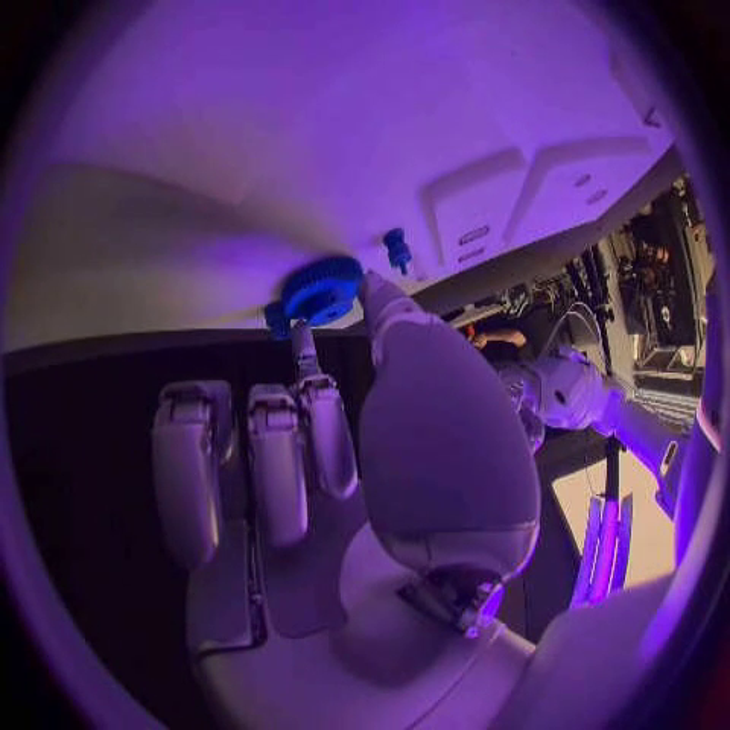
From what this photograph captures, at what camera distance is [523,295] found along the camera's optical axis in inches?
40.28

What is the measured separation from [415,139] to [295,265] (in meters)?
0.082

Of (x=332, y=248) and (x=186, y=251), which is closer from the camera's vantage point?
(x=186, y=251)

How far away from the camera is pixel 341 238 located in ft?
0.332

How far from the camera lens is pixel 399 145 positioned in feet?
0.180

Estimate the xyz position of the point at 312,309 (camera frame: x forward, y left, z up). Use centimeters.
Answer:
(13.3, 3.1, 3.0)

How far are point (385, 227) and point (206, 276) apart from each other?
9.6 cm

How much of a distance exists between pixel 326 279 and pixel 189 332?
108mm

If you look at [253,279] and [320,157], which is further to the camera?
[253,279]

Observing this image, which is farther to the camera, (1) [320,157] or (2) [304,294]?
(2) [304,294]

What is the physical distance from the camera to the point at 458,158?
0.064m

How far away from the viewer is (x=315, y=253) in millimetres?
106

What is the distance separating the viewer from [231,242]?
7.1cm

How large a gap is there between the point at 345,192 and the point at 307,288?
0.184ft

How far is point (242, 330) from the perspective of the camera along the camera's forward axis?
16.2cm

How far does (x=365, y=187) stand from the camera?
7.2cm

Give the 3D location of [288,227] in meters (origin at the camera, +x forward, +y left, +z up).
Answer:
(0.079, 0.031, 0.048)

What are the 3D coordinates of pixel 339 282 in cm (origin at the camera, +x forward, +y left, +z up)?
(12.1, 1.2, 4.1)

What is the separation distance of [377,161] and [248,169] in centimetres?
4.4

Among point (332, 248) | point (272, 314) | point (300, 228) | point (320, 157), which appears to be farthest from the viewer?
point (272, 314)

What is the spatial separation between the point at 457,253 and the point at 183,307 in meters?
0.195

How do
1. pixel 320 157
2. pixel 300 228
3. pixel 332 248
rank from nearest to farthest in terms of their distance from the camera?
pixel 320 157 < pixel 300 228 < pixel 332 248

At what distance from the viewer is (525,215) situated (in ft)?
0.350
